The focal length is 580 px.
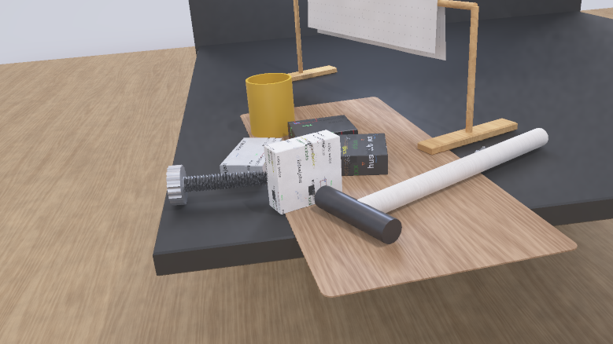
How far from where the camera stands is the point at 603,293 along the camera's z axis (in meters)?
1.46

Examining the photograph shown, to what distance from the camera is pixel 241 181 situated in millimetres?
680

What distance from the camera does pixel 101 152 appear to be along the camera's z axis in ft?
8.81

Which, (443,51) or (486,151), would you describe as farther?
(443,51)

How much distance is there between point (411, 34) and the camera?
0.86m

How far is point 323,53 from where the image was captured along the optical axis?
1.44 meters

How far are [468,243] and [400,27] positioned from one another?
42.6cm

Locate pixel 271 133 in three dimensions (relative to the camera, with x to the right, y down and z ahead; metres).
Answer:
(-0.053, -0.059, 0.879)

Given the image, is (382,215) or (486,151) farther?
(486,151)

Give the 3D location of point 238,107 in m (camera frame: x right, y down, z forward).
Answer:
(-0.124, -0.119, 1.057)

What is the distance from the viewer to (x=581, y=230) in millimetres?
1750

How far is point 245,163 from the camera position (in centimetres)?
72.7

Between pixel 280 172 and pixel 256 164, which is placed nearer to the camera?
pixel 280 172

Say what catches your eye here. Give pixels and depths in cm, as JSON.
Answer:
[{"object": "hammer", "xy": [419, 187], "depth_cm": 64.1}, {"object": "bolt", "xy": [206, 182], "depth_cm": 67.8}, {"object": "box", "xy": [363, 155], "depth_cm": 71.8}]

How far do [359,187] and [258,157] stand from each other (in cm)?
13.9

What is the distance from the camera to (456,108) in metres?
0.96

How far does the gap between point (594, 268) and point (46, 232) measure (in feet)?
5.66

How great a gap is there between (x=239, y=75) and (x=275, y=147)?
2.273 ft
